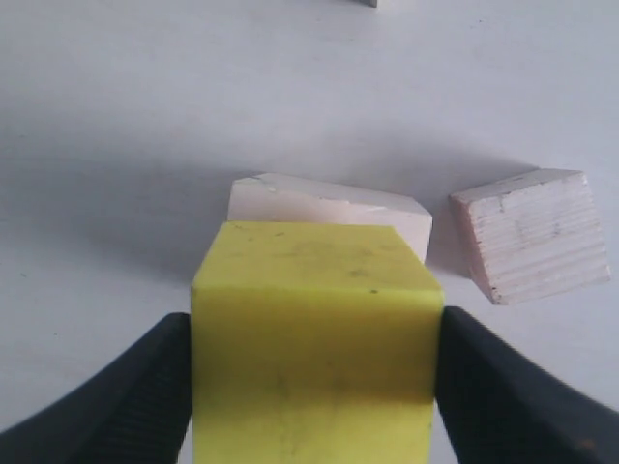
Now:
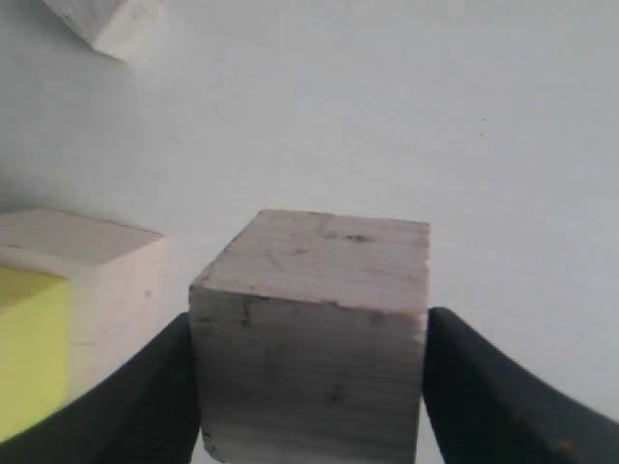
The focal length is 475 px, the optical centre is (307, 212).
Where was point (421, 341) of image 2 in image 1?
moved
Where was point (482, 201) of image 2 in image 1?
out of view
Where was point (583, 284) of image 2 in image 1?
out of view
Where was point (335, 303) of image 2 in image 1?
moved
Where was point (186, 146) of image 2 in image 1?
[441, 93]
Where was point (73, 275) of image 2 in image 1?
[409, 224]
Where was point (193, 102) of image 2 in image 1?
[452, 44]
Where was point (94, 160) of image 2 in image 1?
[335, 117]
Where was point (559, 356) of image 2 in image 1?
out of view
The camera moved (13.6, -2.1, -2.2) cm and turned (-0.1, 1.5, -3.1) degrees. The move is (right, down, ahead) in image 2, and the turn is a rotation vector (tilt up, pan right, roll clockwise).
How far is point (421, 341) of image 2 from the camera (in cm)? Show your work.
Same point in image 1: it moved, so can't triangulate
Depth by eye ≈ 8.7 cm
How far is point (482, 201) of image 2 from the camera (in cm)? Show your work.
Same point in image 1: out of view, so can't triangulate
Depth by eye ≈ 26.3 cm
